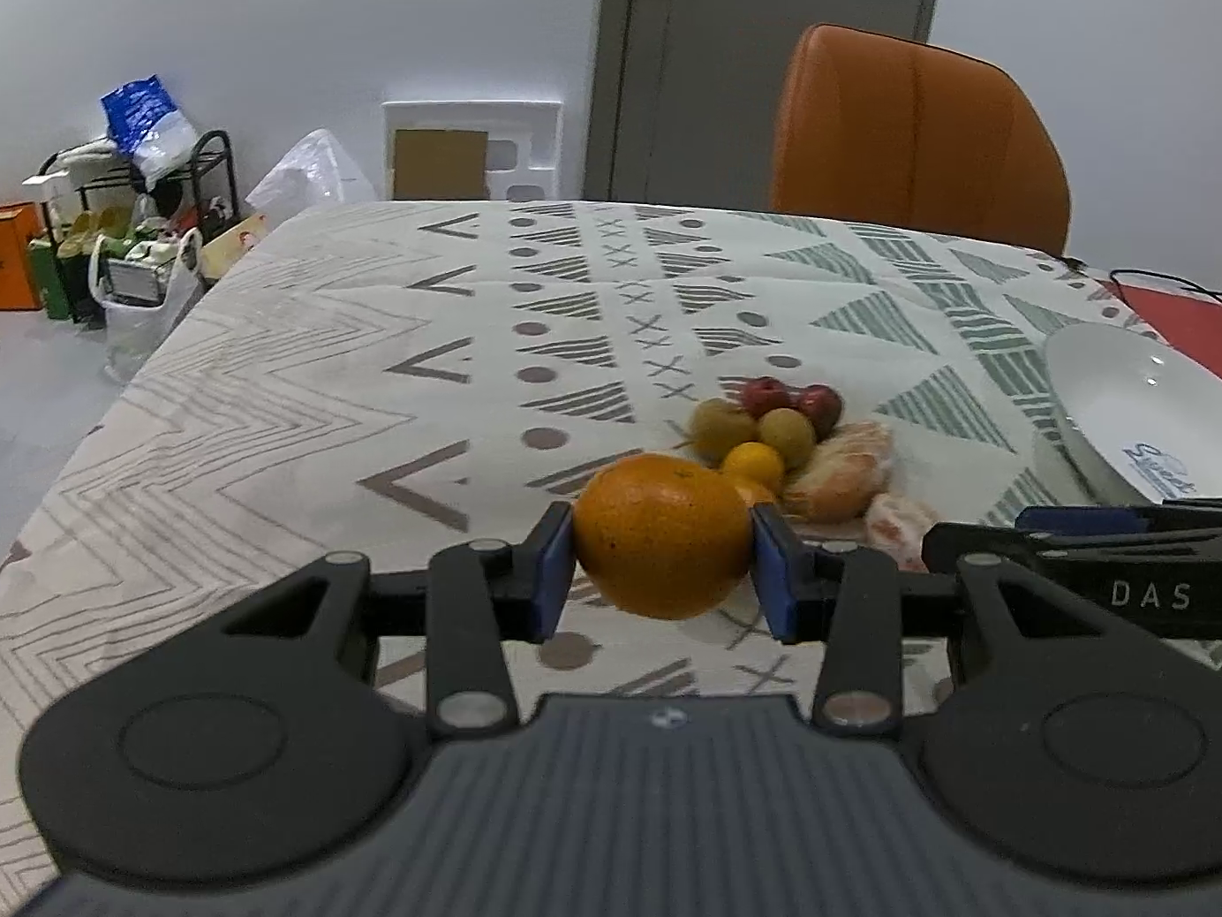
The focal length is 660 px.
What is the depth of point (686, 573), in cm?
12.8
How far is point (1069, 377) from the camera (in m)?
0.334
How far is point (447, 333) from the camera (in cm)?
33.0
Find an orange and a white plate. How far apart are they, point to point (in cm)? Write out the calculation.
Orange: at (660, 526), depth ≈ 12.9 cm
White plate: at (1150, 427), depth ≈ 33.1 cm
Difference in the image plane ≈ 30.7 cm
Depth difference = 33.1 − 12.9 = 20.2 cm
Total distance = √(difference in the image plane² + depth difference²) = √(30.7² + 20.2²) = 36.7 cm
